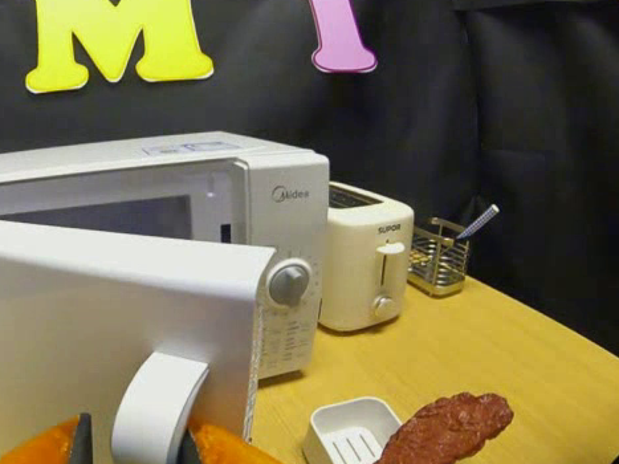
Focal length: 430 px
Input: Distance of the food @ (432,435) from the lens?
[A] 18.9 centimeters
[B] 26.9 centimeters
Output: [B] 26.9 centimeters
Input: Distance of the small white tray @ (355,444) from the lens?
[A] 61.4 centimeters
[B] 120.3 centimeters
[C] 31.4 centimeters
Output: [C] 31.4 centimeters
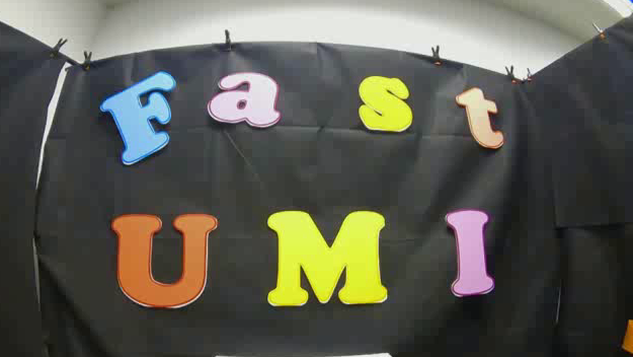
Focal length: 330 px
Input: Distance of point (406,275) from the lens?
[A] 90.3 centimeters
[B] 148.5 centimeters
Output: [A] 90.3 centimeters
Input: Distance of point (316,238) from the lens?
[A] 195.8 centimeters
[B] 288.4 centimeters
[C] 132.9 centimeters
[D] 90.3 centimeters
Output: [D] 90.3 centimeters
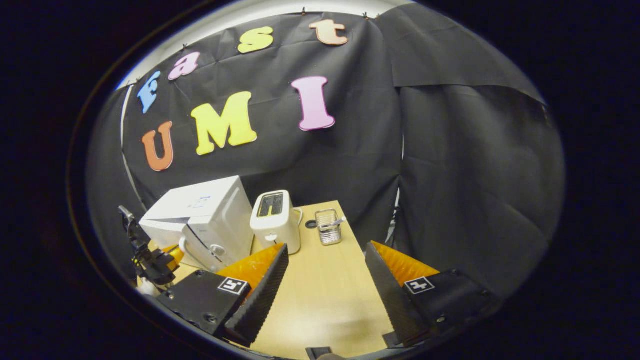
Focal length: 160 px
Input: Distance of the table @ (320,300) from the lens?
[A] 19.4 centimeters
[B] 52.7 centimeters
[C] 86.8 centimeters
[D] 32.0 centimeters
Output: [D] 32.0 centimeters
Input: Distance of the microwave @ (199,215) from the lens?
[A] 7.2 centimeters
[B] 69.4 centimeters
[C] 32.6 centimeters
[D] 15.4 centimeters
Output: [C] 32.6 centimeters
